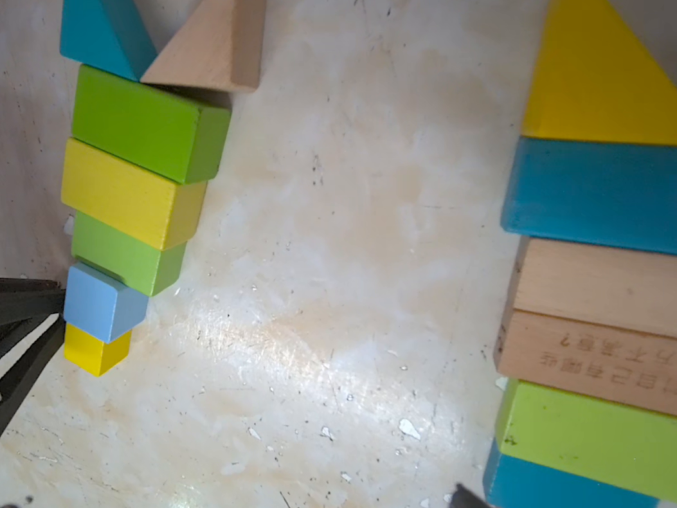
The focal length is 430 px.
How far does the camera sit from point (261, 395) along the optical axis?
8.52 inches

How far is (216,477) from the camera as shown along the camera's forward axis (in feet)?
0.765

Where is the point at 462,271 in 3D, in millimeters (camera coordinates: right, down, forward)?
(46, 7, 187)

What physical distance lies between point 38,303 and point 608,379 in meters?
0.237

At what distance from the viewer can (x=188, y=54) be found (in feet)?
0.526

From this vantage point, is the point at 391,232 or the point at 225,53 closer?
the point at 225,53

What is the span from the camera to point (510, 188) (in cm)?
17.1

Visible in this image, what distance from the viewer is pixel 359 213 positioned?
0.622ft

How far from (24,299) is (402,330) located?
17.4 centimetres

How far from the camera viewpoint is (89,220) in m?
0.184

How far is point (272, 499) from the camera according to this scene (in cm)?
22.8

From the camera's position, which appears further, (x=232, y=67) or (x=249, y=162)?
(x=249, y=162)

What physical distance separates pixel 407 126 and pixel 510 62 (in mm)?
37

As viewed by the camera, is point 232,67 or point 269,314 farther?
point 269,314

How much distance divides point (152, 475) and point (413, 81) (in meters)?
0.244

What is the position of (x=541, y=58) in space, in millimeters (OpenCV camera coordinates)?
(60, -56, 157)

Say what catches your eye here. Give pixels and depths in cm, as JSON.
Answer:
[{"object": "teal wedge", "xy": [103, 14], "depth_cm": 16.1}, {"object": "shorter green bar", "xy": [130, 255], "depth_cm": 18.5}, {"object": "light blue cube", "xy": [103, 303], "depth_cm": 18.8}, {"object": "yellow wedge", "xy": [597, 67], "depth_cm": 14.2}, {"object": "yellow bar", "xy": [130, 195], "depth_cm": 17.5}, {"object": "tan wedge", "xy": [216, 35], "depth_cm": 15.7}]

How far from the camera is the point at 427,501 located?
0.211m
